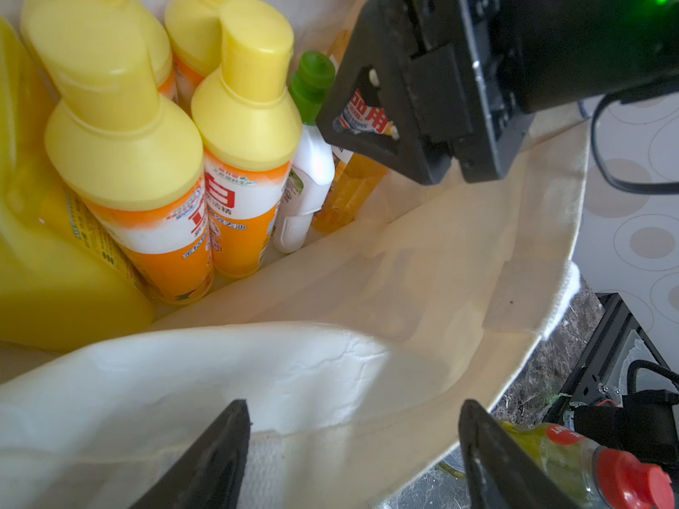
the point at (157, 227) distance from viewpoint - 140 mm.
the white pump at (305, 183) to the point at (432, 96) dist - 140 mm.
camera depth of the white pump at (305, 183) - 222 mm.
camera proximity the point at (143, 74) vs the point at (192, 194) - The point at (143, 74).
